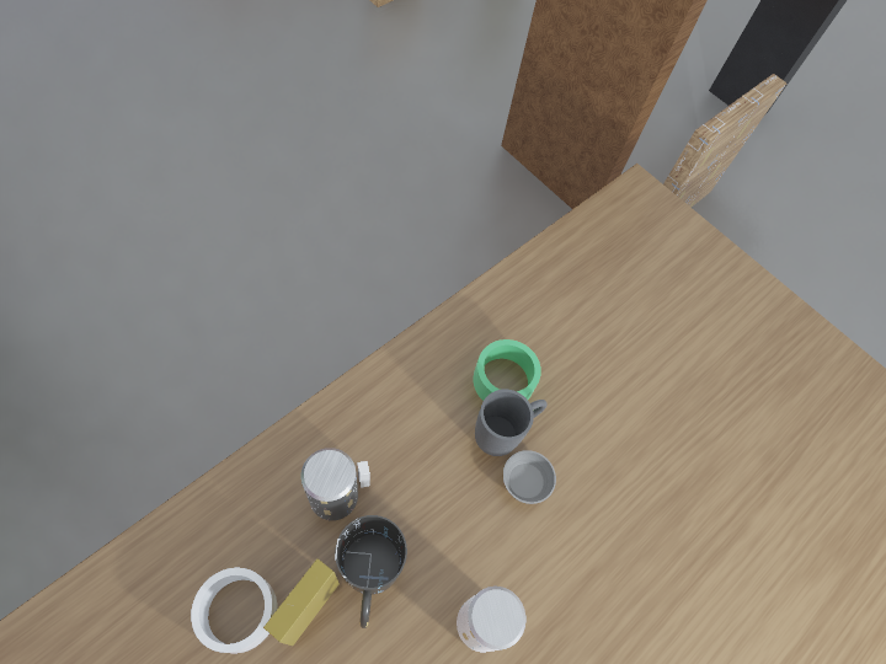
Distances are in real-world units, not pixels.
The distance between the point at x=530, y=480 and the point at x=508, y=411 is 10 centimeters.
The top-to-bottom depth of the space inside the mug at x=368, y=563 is 9 centimeters.
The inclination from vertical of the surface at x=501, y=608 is 90 degrees.
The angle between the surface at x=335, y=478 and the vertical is 90 degrees.
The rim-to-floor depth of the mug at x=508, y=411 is 9 centimeters.
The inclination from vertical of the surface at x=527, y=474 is 90 degrees.
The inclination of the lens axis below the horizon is 62 degrees.
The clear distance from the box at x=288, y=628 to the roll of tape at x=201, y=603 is 1 centimeter.
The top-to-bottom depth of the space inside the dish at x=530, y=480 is 2 centimeters.
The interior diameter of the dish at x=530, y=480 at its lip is 7 centimeters.
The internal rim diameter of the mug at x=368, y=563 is 8 centimeters.
